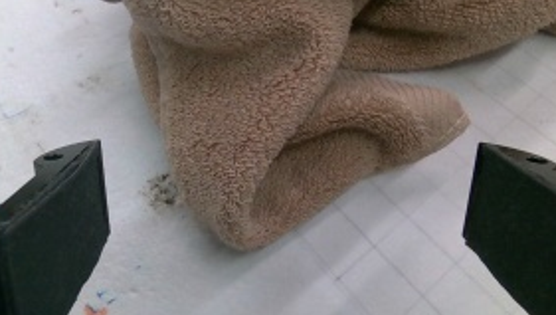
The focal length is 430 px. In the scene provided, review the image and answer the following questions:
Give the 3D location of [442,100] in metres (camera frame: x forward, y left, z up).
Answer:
(0.170, -0.063, 0.022)

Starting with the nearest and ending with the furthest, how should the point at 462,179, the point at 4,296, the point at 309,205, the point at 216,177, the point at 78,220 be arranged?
the point at 4,296
the point at 78,220
the point at 216,177
the point at 309,205
the point at 462,179

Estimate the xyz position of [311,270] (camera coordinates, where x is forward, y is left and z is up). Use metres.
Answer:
(0.165, -0.012, -0.042)

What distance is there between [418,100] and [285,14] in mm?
62

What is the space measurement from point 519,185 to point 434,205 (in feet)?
0.33

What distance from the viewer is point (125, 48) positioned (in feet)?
0.71

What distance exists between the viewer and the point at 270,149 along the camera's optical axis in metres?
0.14

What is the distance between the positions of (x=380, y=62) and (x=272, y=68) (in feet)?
0.26

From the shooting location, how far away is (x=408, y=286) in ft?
0.54

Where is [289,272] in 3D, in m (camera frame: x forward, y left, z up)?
(0.164, -0.004, -0.043)

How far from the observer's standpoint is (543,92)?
21.7 centimetres

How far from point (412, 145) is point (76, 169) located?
0.415 ft

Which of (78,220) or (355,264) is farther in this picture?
(355,264)

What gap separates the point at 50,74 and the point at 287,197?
13.6cm

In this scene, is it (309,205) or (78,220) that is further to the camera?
(309,205)

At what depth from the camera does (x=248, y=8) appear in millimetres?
143

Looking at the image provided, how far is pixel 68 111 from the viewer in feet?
0.64

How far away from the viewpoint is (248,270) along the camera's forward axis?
164 millimetres

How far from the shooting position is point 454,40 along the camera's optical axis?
0.20 m

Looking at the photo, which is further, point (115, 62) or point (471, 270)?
point (115, 62)

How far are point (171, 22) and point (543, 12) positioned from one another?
165mm

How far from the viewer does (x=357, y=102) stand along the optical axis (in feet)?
0.53

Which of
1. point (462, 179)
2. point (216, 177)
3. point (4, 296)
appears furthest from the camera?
point (462, 179)
